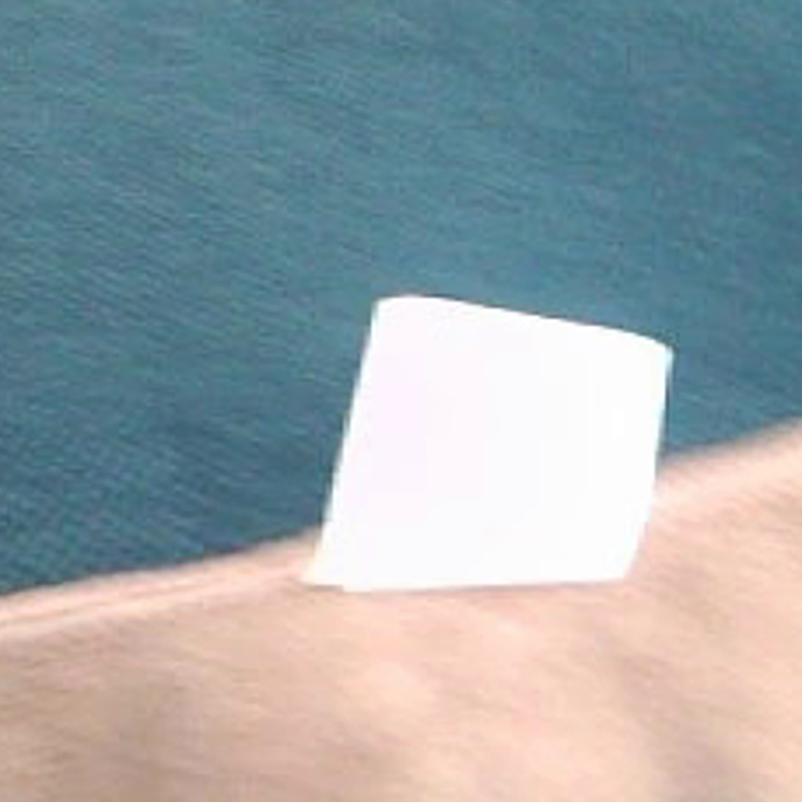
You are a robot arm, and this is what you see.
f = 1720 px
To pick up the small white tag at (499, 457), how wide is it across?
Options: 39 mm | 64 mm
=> 39 mm
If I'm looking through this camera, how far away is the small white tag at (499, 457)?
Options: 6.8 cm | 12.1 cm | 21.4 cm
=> 21.4 cm
